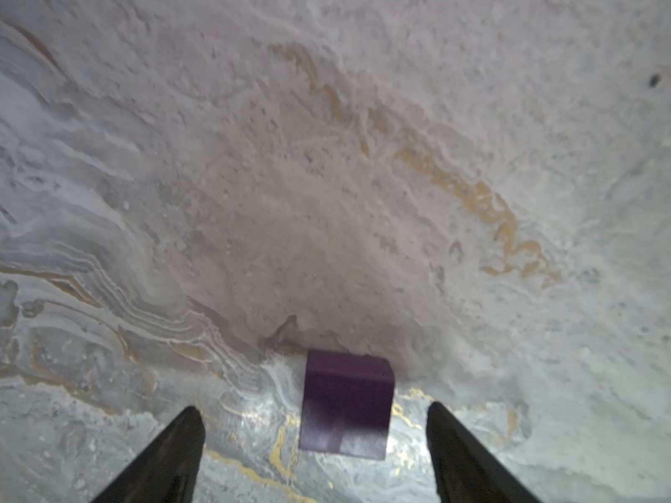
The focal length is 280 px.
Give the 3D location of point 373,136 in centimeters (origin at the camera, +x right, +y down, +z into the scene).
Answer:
(1.2, -3.6, 9.7)

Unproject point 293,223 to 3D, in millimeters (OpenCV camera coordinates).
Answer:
(-15, -9, 99)

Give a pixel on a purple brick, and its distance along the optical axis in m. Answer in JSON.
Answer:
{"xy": [345, 407], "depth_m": 0.091}

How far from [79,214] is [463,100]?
139 millimetres

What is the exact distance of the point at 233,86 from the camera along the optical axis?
93 mm

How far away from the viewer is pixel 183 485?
0.08 metres

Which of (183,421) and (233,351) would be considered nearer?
(183,421)

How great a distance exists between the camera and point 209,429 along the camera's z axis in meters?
0.11

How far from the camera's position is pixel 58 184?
95 mm

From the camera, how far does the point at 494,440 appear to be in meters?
0.11

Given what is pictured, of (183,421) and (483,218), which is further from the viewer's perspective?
(483,218)

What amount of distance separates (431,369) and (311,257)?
59 mm

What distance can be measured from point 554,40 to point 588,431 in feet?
0.42

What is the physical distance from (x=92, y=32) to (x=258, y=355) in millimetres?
119

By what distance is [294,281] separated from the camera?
10.1 centimetres

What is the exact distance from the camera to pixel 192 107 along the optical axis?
94 millimetres

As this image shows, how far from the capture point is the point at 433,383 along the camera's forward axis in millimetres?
107
